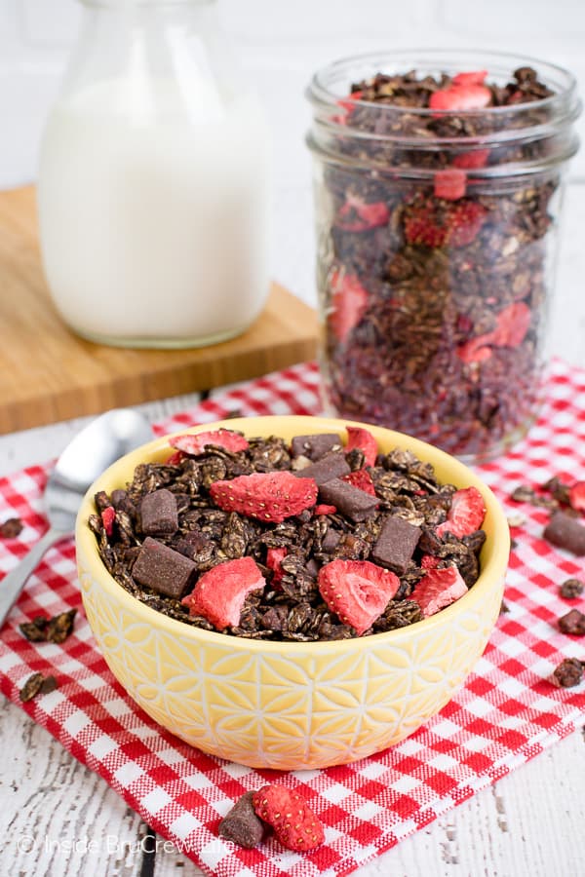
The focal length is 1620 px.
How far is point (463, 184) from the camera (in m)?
0.534
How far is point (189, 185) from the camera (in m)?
0.603
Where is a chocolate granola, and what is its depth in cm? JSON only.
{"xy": [285, 542], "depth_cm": 44.5}
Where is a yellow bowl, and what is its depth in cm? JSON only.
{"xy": [290, 676], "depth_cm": 40.9}
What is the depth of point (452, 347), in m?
0.556
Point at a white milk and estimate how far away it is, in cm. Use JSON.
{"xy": [156, 211], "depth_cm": 60.3}
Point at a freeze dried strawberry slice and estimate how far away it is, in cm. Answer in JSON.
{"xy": [265, 495], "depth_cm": 45.2}
